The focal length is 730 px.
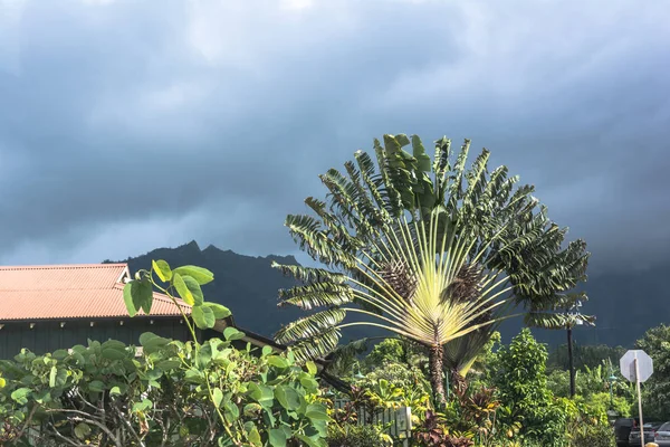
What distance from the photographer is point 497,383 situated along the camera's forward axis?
2036 cm

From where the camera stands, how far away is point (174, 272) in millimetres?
4559

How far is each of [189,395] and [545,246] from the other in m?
19.5

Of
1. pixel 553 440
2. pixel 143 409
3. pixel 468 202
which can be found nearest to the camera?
pixel 143 409

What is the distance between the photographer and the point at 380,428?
15508 millimetres

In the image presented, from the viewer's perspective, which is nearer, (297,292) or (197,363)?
(197,363)

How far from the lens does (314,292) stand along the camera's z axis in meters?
21.0

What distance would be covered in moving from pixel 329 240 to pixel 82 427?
17.2 metres

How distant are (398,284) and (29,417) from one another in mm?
16869

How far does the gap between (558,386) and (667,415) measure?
13013 millimetres

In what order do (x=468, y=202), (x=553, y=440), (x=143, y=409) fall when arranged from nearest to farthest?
(x=143, y=409) → (x=553, y=440) → (x=468, y=202)

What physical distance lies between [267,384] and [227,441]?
47cm

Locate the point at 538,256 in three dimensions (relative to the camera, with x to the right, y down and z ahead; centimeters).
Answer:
(643, 104, 2311)

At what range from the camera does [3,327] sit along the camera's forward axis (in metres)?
19.5

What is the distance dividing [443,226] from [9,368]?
1950cm

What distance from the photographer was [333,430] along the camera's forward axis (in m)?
15.4

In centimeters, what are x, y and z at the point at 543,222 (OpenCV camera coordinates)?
(682, -2, 2400)

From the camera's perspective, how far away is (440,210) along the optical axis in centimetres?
2302

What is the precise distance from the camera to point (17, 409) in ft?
16.7

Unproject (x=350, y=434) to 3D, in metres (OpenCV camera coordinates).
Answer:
(0.31, 4.33, 15.08)

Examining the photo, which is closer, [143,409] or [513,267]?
[143,409]

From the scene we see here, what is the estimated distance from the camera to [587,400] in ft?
157

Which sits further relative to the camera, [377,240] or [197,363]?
[377,240]
